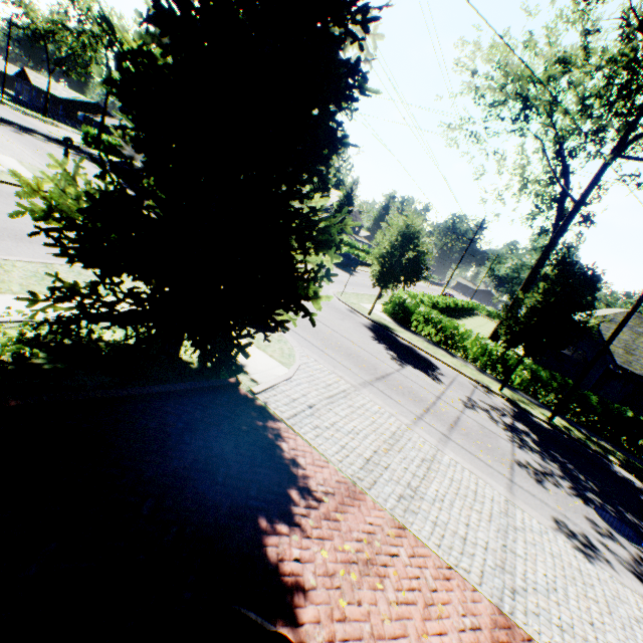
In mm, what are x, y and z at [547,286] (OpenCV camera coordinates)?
(9740, -1497, 13883)

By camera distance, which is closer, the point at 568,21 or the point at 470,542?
the point at 470,542

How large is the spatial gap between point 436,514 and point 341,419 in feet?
8.80

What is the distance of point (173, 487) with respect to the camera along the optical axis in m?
3.90

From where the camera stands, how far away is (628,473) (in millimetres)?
13172

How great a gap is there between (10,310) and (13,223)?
625 centimetres

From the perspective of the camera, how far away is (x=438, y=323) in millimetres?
20047

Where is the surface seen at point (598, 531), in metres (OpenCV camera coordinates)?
(6.86, 5.22, 7.97)

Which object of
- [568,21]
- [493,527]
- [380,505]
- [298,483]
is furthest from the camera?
[568,21]

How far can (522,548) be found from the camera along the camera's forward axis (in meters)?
6.18

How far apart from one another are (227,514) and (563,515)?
8.55 metres

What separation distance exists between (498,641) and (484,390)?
1213 cm

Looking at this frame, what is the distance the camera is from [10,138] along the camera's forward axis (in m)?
24.1

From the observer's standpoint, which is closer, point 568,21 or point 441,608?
point 441,608

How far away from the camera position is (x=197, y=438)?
4934mm

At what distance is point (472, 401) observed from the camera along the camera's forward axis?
13203 millimetres

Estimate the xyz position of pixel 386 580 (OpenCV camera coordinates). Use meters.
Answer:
(0.86, 3.42, 4.25)

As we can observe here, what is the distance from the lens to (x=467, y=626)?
422 cm

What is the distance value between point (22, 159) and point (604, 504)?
3167cm

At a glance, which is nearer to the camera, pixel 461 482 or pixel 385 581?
pixel 385 581

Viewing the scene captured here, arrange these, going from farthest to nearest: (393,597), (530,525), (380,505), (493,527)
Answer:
(530,525)
(493,527)
(380,505)
(393,597)

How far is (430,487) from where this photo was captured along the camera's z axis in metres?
6.71

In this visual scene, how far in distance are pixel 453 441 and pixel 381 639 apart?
6490 millimetres
